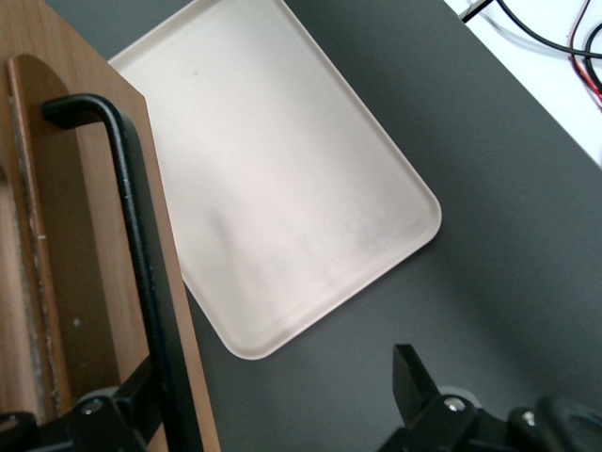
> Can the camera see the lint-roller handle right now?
Nope.
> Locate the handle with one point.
(141, 245)
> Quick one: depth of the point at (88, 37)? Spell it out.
Forty-three centimetres.
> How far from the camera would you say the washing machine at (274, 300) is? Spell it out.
Washing machine not found.
